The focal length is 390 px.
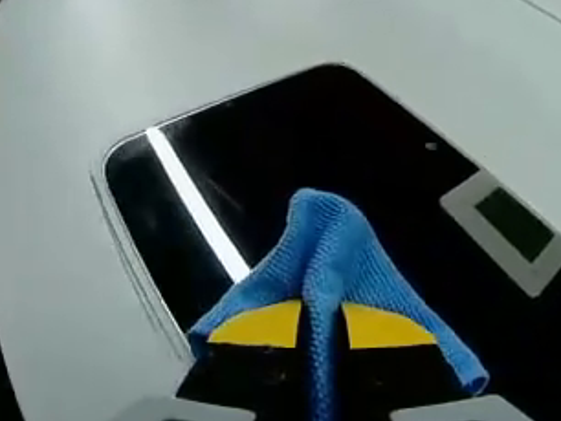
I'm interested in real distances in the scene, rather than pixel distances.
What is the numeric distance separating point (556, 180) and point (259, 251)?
0.571ft

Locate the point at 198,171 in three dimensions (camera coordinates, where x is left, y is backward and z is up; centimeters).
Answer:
(3.7, -17.4, 1.7)

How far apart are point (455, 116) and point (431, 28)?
0.122 m

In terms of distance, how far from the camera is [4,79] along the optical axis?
0.216m

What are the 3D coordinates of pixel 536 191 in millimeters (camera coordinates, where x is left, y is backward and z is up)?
(-139, -179, 4)

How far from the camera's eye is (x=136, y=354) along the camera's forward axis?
12.7cm

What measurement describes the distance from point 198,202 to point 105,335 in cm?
6.9

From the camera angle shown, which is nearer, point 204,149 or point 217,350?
point 217,350

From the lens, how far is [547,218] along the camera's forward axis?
6.60 inches

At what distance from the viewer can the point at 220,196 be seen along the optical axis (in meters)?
0.166

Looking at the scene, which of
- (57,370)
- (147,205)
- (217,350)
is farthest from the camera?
(147,205)

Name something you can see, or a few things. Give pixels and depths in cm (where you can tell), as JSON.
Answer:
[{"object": "dark mirror", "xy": [391, 174]}, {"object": "blue cloth", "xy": [325, 293], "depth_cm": 11.5}]

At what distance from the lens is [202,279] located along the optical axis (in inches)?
5.61

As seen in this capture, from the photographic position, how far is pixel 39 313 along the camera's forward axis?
13.1 cm

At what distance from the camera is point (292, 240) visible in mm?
133

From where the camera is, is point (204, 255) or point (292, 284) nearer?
point (292, 284)

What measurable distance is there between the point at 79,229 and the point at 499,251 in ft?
0.607

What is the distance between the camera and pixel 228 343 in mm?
90
